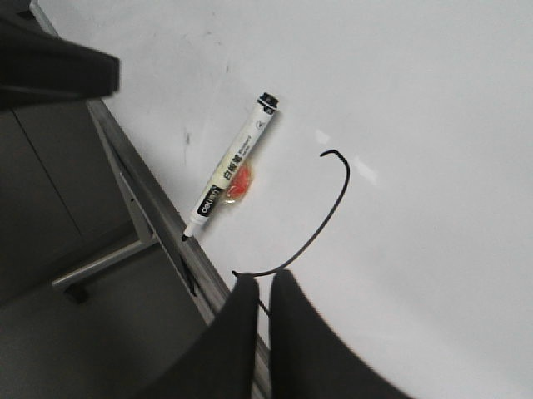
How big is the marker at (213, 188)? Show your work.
Real span ≈ 13.7 cm
Opposite edges: (182, 239), (272, 96)
Apparent span = √((272 − 182)² + (239 − 96)²) = 169 px
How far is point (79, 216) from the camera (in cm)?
122.0
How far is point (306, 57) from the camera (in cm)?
30.4
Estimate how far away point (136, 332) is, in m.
1.22
